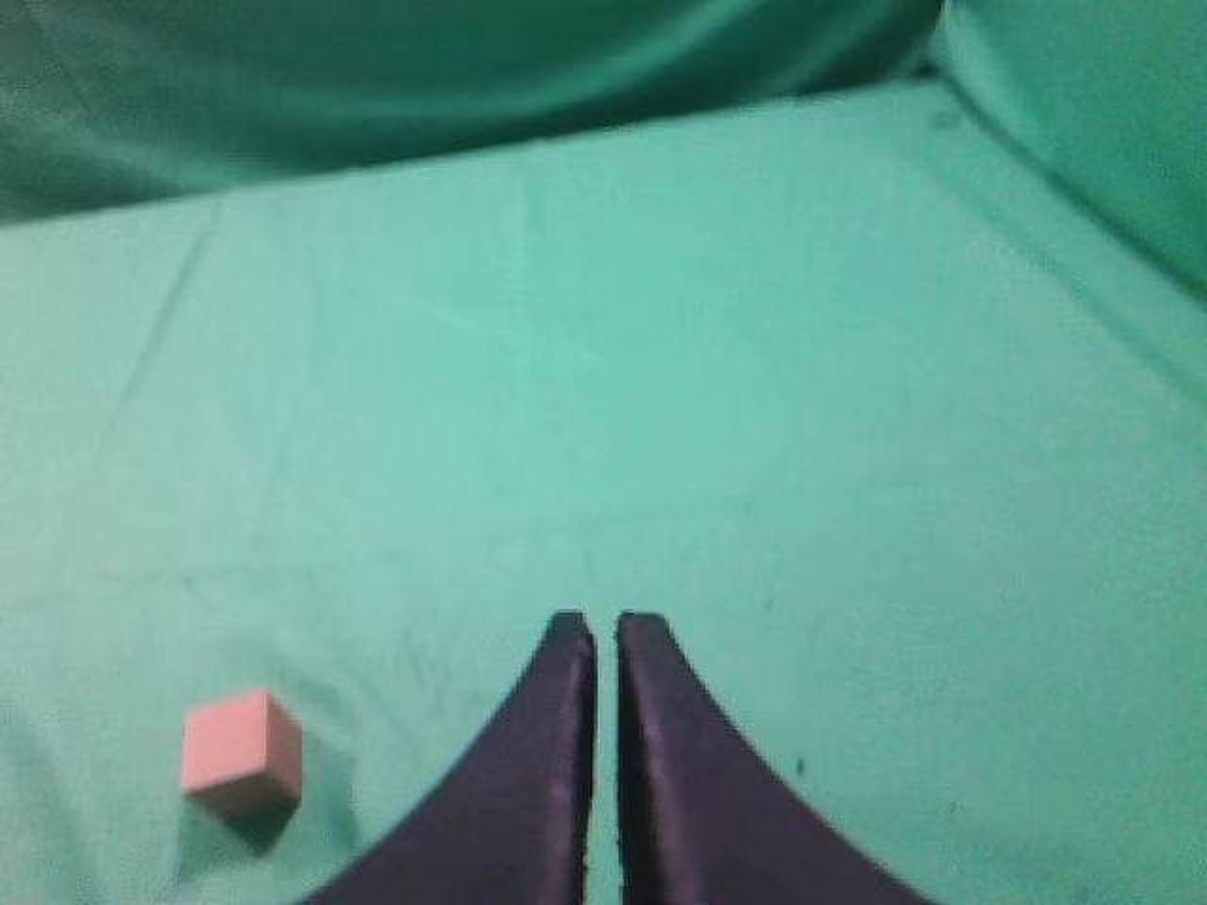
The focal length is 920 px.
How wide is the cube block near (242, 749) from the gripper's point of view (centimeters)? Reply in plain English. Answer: The span of the cube block near (242, 749) from edge to edge is 3.8 cm.
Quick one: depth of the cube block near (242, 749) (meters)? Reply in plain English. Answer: The range from the camera to the cube block near (242, 749) is 0.318 m.
